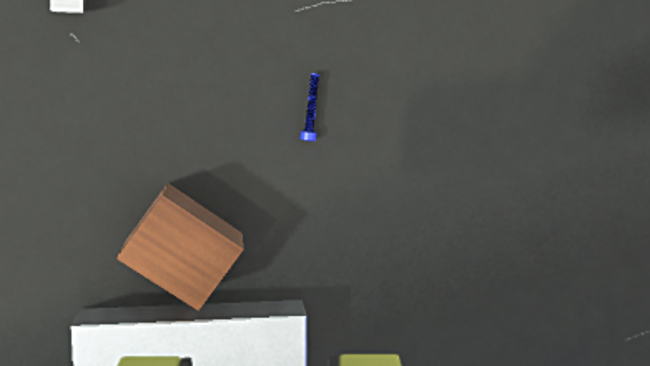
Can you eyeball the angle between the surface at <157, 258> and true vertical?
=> Around 90 degrees
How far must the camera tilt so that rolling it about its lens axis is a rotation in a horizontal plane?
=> Around 12 degrees
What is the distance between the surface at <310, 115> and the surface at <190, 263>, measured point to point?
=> Around 5 centimetres
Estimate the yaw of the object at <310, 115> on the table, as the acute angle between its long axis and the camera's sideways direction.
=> Around 83 degrees
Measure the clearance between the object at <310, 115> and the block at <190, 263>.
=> Around 3 centimetres
